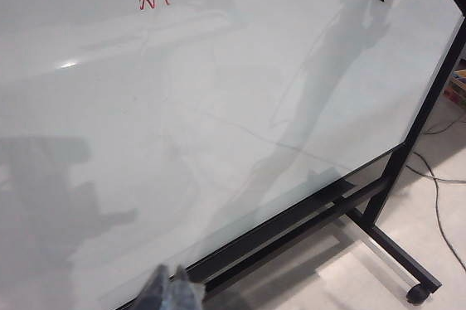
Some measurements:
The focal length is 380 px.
To center on the whiteboard at (120, 134), the arm must translate left.
The whiteboard at (120, 134) has a depth from the camera of 36.1 centimeters.
